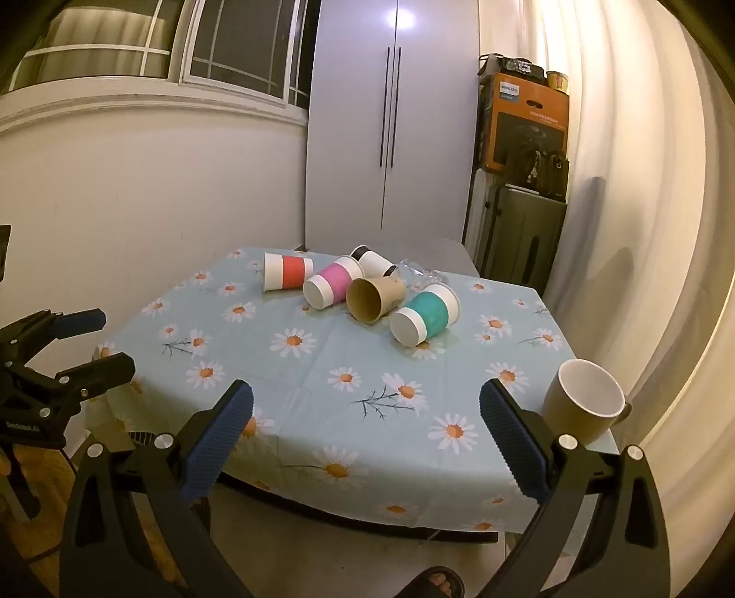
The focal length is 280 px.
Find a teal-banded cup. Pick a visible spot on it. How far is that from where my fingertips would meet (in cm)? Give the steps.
Where the fingertips would meet: at (365, 383), depth ~ 12.9 cm
Teal-banded cup: at (432, 310), depth ~ 38.5 cm
Forward = object depth - fingertip depth = 38.5 - 12.9 = 25.6 cm
Right of the fingertips ~ 9.4 cm
Down from the fingertips ~ -3.0 cm
Total distance = sqrt(forward**2 + right**2 + down**2) = sqrt(25.6**2 + 9.4**2 + (-3.0)**2) = 27.4 cm
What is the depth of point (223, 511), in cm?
46.7
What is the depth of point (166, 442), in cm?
6.1
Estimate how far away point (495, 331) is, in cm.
44.1
